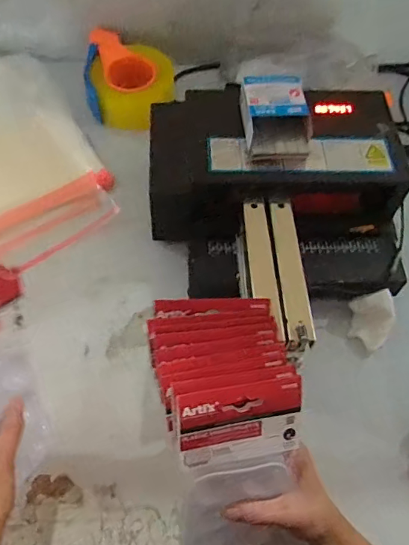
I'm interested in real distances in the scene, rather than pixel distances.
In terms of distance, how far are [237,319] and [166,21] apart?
59.1 centimetres

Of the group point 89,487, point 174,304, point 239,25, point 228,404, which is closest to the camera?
point 228,404

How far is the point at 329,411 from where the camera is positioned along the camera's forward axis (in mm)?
508

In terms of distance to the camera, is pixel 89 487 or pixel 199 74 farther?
pixel 199 74

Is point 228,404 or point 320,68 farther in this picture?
point 320,68

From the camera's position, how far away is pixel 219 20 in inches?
30.81

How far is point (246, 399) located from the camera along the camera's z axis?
13.94 inches

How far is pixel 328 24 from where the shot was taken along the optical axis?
0.772m

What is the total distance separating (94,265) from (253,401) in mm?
311

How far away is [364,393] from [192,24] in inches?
24.54

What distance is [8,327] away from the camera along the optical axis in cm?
40.5

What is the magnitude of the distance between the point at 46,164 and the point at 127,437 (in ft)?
1.393

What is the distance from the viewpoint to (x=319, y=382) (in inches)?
20.33

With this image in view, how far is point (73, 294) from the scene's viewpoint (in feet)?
1.866

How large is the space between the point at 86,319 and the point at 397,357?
0.371m

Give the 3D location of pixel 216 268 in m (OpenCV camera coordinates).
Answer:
(0.014, -0.004, 0.563)

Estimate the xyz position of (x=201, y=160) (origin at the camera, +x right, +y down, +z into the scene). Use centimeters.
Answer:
(-0.4, -13.1, 56.2)

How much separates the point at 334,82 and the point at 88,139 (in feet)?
1.318

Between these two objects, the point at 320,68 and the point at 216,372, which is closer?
the point at 216,372

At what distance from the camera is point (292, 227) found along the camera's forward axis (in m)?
0.521

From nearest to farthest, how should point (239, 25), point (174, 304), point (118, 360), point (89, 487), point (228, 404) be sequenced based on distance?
point (228, 404)
point (174, 304)
point (89, 487)
point (118, 360)
point (239, 25)

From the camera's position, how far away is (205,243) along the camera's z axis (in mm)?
573

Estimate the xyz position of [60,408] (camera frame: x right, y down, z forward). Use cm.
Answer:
(-16.0, 15.2, 50.8)
